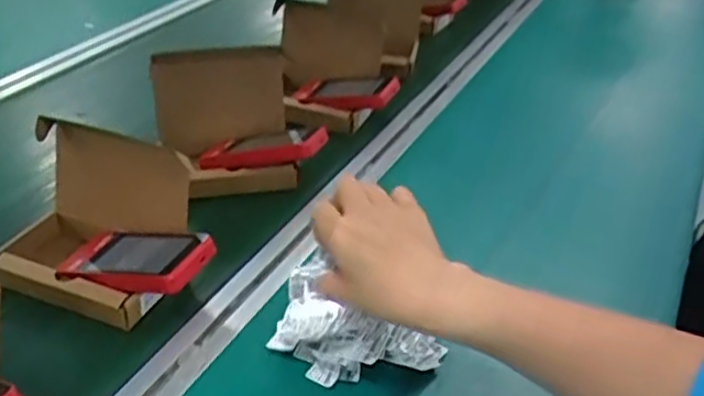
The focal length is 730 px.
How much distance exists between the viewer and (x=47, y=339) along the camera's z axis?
0.556 m

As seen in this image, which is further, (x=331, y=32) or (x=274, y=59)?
(x=331, y=32)

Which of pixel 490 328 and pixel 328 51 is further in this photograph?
pixel 328 51

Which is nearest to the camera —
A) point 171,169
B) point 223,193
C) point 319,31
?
point 171,169

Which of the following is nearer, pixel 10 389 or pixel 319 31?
pixel 10 389

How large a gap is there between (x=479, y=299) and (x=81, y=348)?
310 millimetres

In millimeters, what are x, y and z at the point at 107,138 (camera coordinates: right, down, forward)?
(-203, -50, 605)

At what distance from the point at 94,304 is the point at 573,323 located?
359mm

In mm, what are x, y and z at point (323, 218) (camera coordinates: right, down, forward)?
(-20, 14, 506)

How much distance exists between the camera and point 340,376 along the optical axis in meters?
0.531

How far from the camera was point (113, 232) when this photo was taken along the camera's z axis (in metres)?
0.635

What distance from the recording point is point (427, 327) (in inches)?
17.70

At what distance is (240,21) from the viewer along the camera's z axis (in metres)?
1.207

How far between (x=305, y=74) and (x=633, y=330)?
625mm

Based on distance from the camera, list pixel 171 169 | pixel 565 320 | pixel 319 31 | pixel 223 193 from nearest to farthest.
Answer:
pixel 565 320 → pixel 171 169 → pixel 223 193 → pixel 319 31

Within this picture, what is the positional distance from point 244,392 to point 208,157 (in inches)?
11.96

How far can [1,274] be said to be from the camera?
591mm

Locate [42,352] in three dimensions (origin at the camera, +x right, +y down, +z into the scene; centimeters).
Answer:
(-23.2, 11.6, 54.4)

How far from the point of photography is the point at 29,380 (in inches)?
20.52

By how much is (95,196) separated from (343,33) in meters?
0.483

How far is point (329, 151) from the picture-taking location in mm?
892

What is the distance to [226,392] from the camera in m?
0.515

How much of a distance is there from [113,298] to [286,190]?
0.840 feet
